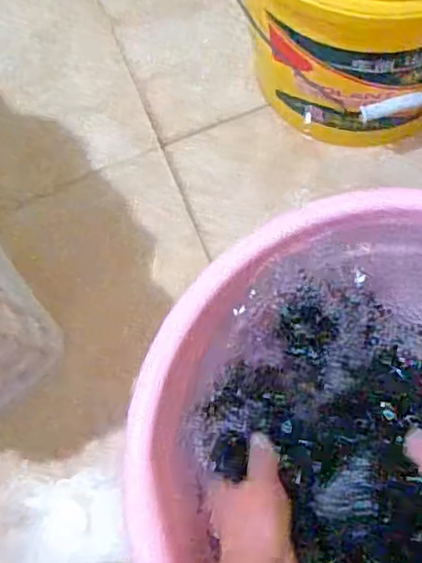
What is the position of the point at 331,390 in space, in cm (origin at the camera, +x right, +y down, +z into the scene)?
(9.5, 8.5, 49.1)

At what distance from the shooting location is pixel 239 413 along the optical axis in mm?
490

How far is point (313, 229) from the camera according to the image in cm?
51.5

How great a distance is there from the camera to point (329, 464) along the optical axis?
0.458 m

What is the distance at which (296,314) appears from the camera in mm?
506

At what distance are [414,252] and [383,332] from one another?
0.073 metres

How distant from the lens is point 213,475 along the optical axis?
0.474m

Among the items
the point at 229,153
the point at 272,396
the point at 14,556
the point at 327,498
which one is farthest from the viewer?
the point at 229,153

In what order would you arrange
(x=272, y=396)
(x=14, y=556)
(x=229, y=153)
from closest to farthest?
(x=272, y=396) → (x=14, y=556) → (x=229, y=153)

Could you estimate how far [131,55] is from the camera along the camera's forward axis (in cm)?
76.0

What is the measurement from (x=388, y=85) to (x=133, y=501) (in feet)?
1.307

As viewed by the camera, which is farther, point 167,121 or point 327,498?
point 167,121

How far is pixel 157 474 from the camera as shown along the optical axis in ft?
1.512

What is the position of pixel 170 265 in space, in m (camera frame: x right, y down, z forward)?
(-0.039, -0.017, 0.693)

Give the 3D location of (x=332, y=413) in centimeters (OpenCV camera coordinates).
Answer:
(9.3, 10.0, 47.8)

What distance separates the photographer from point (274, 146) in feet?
2.402

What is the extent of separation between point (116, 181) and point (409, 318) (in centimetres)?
37.9

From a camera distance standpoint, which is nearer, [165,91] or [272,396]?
[272,396]

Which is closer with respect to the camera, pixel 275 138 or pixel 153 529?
pixel 153 529

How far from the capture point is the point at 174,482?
0.465 meters

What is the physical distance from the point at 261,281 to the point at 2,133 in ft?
1.399

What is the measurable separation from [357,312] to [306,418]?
3.62 inches

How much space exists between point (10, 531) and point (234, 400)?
30.0 cm
